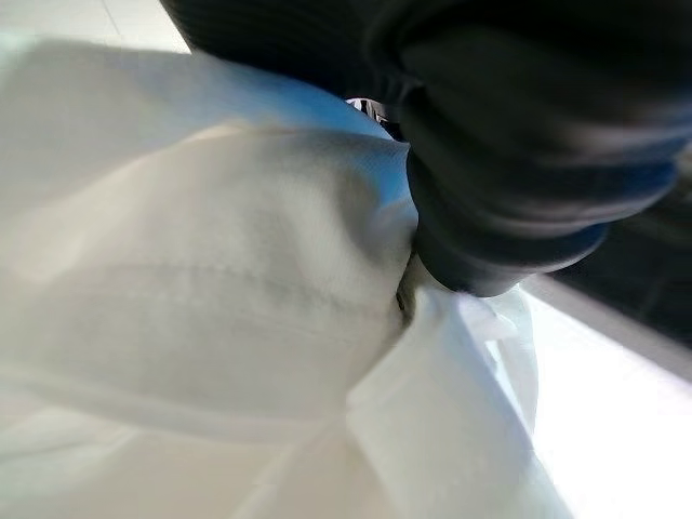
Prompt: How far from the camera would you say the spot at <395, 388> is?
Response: 11.7 cm

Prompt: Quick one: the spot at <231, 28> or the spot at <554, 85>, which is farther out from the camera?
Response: The spot at <231, 28>

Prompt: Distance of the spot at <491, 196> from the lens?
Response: 7.1 cm

